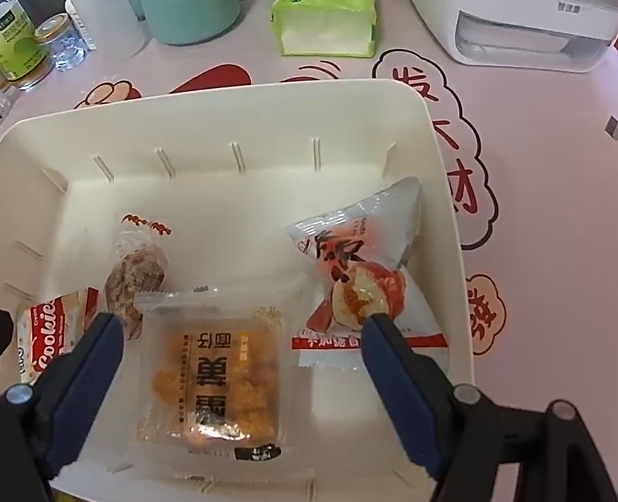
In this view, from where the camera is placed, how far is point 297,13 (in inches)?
11.90

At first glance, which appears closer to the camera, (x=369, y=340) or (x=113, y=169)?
(x=369, y=340)

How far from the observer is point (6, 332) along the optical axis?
11.6 centimetres

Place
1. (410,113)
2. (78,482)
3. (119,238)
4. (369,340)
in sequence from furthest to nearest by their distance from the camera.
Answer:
(119,238) → (410,113) → (78,482) → (369,340)

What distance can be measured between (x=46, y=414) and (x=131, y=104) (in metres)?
0.214

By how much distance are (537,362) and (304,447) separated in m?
0.174

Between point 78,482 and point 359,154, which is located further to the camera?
point 359,154

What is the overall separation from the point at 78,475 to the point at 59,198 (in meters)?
0.243

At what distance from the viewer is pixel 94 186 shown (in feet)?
0.952

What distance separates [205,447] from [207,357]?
0.052 metres

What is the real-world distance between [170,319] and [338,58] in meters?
0.295

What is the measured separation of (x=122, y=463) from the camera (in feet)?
0.652

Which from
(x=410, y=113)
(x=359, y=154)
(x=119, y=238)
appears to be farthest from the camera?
(x=359, y=154)

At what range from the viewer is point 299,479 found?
200mm

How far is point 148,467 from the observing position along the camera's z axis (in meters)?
0.180

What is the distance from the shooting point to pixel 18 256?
0.235m

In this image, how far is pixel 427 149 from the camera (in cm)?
20.3

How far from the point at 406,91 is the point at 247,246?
153 mm

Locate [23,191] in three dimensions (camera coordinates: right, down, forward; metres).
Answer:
(-0.232, -0.045, 0.239)

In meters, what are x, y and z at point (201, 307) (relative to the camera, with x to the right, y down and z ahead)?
(-0.063, 0.034, 0.213)

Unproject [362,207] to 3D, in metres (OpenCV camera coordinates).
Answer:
(0.033, -0.026, 0.226)

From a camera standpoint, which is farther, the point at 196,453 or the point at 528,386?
the point at 528,386

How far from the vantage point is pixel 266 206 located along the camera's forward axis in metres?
0.279
